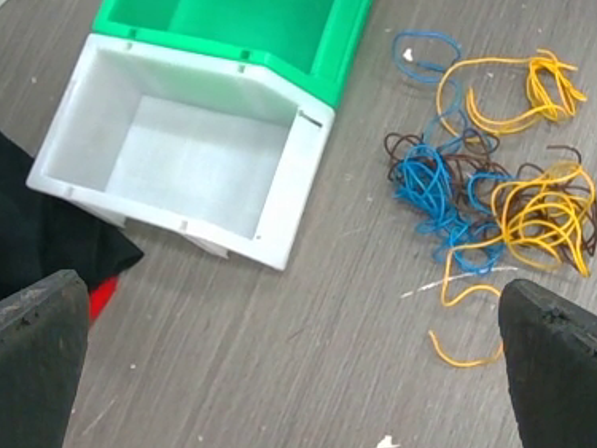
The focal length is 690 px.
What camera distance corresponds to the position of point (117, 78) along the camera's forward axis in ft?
1.70

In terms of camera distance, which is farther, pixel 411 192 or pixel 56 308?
pixel 411 192

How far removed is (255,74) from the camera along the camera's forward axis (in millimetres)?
453

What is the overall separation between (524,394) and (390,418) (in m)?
0.33

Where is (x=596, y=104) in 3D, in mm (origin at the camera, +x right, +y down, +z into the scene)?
(208, -83, 475)

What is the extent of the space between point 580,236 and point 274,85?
224 millimetres

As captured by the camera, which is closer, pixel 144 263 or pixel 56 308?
pixel 56 308

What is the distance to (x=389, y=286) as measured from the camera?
0.47m

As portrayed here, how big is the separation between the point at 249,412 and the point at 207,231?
13.2cm

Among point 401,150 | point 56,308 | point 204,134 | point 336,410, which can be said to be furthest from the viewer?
point 204,134

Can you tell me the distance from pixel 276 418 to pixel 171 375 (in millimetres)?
83

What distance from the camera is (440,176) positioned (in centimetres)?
44.8

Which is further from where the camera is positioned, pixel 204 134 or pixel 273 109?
pixel 204 134

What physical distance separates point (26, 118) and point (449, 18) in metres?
0.36

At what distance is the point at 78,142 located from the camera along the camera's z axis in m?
0.50

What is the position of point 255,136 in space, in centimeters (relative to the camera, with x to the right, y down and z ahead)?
(-3.3, -6.7, 52.6)

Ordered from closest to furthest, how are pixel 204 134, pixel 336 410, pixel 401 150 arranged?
pixel 336 410 → pixel 401 150 → pixel 204 134

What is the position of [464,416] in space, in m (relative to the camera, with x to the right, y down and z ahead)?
(0.106, 0.123, 0.443)

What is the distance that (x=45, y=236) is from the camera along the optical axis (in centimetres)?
51.3

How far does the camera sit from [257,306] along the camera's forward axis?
0.49 m

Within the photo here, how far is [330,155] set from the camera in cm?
51.0

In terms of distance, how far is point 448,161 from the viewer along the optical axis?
0.48 m

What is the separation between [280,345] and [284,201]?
0.329ft
